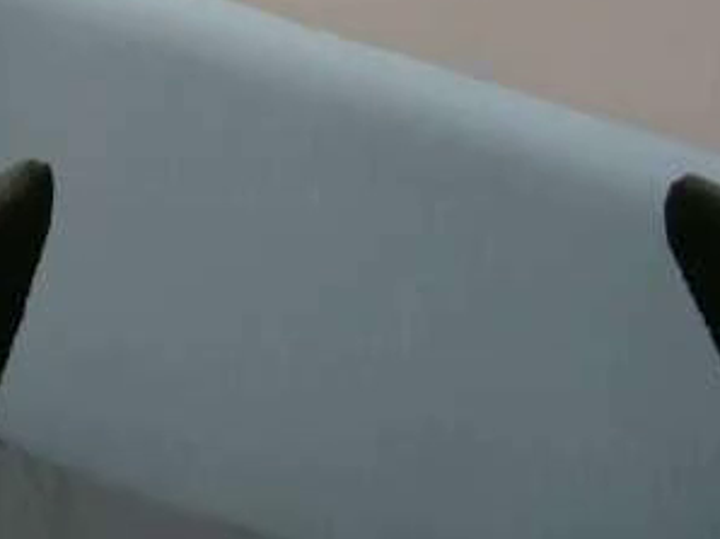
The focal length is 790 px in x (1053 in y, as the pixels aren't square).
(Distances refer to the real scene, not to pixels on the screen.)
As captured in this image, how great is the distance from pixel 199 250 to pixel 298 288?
0.056 metres

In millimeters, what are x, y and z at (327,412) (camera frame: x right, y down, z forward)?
(-20, 59, 442)

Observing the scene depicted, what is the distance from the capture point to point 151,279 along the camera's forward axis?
0.428 meters

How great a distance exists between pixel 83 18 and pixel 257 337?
158 mm

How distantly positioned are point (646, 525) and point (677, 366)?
7.5 centimetres

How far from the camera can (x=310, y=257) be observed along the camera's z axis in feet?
1.365

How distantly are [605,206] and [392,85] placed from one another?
0.117 metres

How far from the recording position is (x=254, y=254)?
1.369 feet

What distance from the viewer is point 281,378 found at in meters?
0.437

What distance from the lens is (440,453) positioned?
17.66 inches

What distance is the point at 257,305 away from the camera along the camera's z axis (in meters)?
0.425

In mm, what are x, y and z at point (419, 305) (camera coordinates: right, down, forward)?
(30, 14, 422)

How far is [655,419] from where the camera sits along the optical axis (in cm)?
43.8

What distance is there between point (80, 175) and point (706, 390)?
0.344 meters

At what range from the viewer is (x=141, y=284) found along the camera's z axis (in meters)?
0.430

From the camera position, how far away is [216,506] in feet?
1.534

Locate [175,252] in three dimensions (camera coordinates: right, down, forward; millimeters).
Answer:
(-102, -7, 421)

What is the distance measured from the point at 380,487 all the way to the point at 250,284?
0.384 feet
